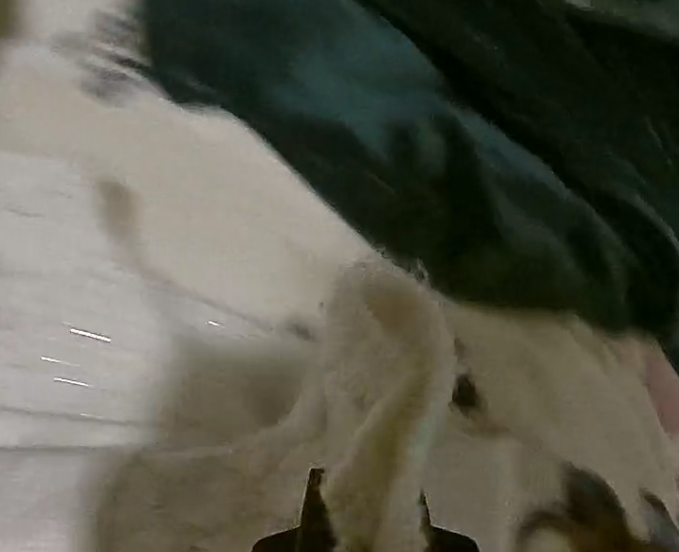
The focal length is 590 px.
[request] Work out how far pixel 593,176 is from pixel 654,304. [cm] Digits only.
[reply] 10.0
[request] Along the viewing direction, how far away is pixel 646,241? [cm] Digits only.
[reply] 36.4
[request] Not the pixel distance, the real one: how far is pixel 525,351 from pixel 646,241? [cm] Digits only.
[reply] 13.2
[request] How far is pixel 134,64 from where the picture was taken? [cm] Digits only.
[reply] 31.5
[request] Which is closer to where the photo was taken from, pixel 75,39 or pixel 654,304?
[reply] pixel 75,39
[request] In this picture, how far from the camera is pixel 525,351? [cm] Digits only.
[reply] 32.2
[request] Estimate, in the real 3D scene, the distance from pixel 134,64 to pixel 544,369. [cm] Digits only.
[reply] 30.0
